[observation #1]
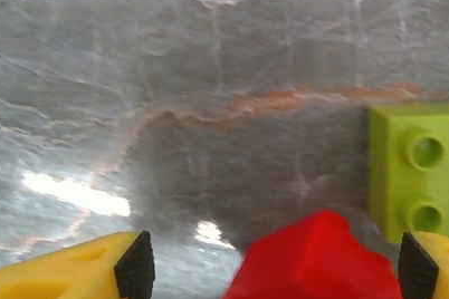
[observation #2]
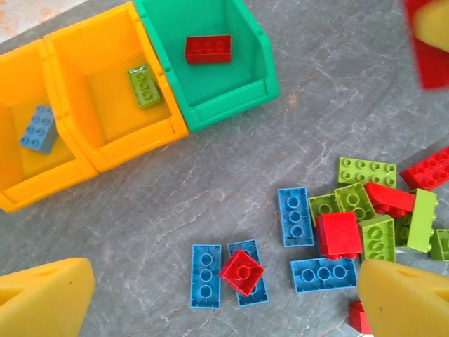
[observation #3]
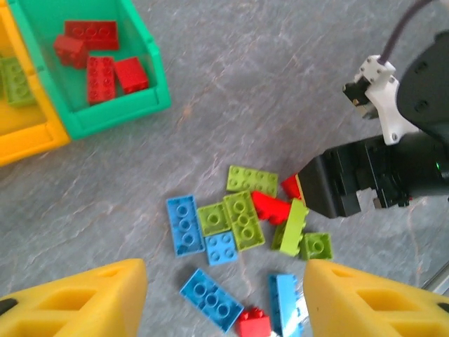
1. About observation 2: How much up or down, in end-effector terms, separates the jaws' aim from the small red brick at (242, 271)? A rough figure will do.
Down: 6 inches
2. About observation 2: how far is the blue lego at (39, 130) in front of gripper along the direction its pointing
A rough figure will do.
Approximately 11 inches
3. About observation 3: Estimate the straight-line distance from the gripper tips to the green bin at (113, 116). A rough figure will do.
Approximately 11 inches
